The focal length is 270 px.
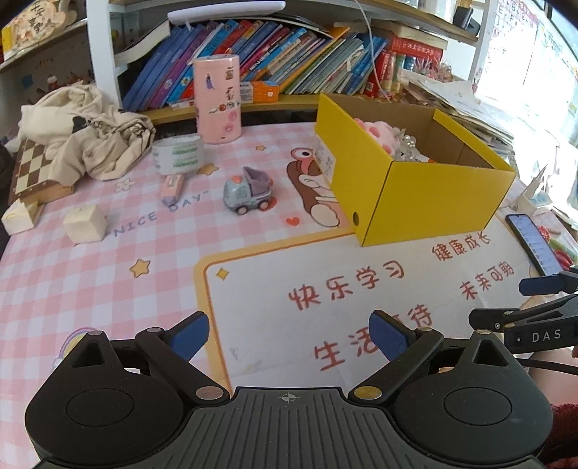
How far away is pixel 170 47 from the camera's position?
0.410m

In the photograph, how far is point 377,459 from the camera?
0.126ft

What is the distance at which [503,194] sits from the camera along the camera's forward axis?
12.05 inches

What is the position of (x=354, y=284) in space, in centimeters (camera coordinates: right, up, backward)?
(6.8, -3.7, -28.0)

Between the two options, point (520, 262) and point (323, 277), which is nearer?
point (323, 277)

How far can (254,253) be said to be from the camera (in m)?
0.298

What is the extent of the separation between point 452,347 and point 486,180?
0.298 metres

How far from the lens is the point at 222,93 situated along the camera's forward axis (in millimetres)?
396

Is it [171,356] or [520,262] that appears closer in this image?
[171,356]

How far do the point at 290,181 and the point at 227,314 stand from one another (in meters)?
0.230

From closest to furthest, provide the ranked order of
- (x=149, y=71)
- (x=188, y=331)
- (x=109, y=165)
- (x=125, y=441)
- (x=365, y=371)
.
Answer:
1. (x=125, y=441)
2. (x=188, y=331)
3. (x=365, y=371)
4. (x=109, y=165)
5. (x=149, y=71)

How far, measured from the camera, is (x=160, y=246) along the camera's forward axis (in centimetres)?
29.5

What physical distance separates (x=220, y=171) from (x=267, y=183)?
0.119m

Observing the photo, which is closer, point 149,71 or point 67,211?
point 67,211

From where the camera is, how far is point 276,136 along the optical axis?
0.500m

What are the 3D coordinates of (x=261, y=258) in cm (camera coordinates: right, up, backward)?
(-3.2, -1.0, -29.4)

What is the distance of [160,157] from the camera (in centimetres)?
34.4

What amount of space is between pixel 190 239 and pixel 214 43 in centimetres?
45.1

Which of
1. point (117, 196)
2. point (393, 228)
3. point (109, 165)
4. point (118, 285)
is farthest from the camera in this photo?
point (109, 165)

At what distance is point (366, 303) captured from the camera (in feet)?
0.867

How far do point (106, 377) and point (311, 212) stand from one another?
0.316 meters

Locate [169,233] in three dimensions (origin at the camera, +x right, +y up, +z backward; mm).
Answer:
(-149, 20, -310)

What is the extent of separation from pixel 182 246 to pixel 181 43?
0.461 meters
